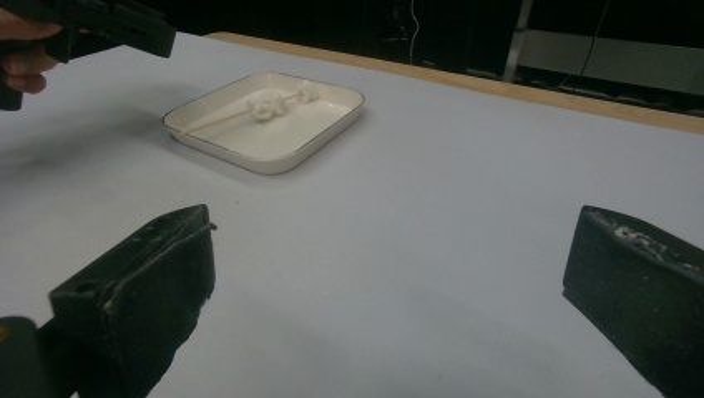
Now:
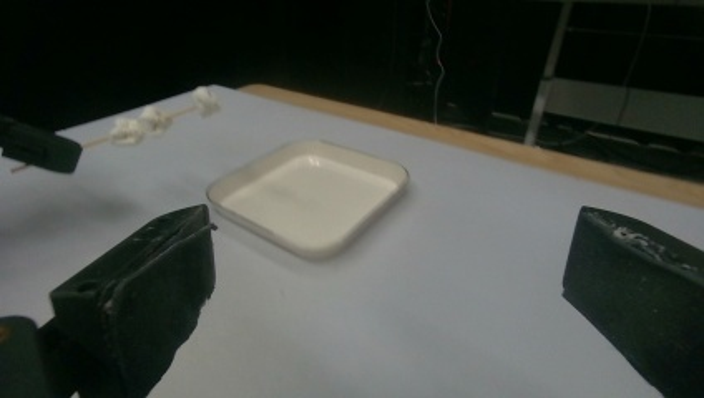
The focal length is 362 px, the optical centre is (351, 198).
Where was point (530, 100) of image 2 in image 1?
[504, 54]
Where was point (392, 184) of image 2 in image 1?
[348, 108]
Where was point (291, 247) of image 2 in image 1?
[245, 161]
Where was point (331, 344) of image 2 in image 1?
[281, 238]
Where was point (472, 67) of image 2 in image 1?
[446, 20]
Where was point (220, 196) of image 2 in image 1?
[176, 123]
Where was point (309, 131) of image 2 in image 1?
[270, 68]
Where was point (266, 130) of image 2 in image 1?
[226, 68]
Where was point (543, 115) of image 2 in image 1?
[517, 68]
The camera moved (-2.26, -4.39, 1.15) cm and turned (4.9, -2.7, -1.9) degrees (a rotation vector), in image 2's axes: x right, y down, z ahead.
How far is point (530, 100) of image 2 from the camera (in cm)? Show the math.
In image 1: (504, 54)
Lens distortion: small
Corrected for the turn = (504, 54) rotated by (-4.9, 2.7, 1.9) degrees = (524, 91)
Parallax in y = 91 − 100 = -9 px, too small to triangulate
Estimated depth ≈ 162.9 cm
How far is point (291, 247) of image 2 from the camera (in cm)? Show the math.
In image 1: (245, 161)
Lens distortion: small
Corrected for the turn = (245, 161) rotated by (-4.9, 2.7, 1.9) degrees = (265, 189)
Parallax in y = 189 − 247 = -58 px
Pixels from centre = 189 − 198 = -9 px
Depth = (focal length × move down − pixels from centre × move ahead) / parallax = (362 × (-4.39) − (-9) × 1.15) / (-58) = (-1589.18 − (-10.35)) / (-58) = -1578.83 / (-58) = 27.2 cm
